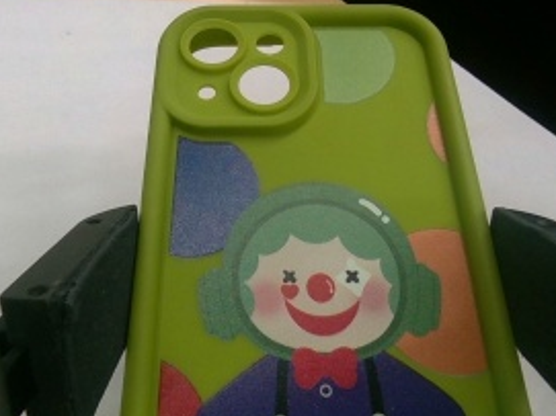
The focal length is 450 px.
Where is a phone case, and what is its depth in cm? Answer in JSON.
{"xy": [323, 361], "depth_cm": 7.8}
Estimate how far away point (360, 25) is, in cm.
10.9
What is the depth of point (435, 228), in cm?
8.8
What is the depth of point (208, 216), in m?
0.089
